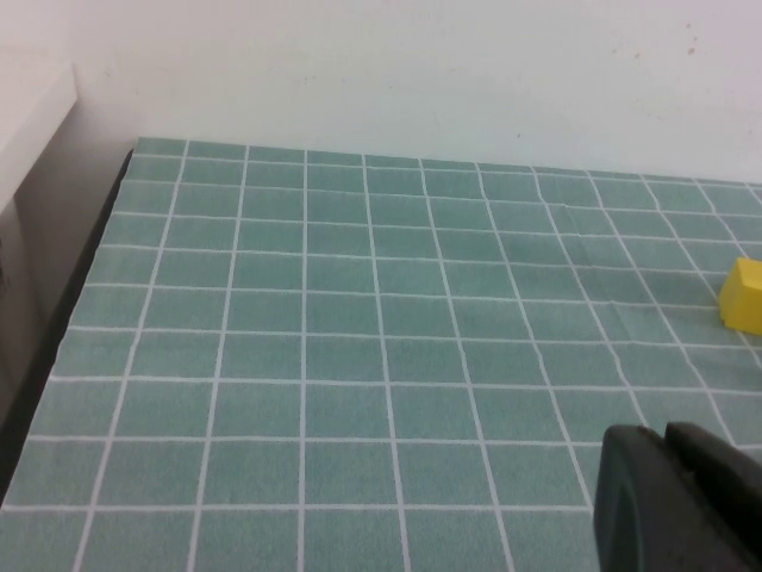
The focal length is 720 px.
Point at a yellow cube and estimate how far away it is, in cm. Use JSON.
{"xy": [742, 288], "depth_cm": 47.6}
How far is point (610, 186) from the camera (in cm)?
63.2
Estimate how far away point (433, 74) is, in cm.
59.1
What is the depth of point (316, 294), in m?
0.475
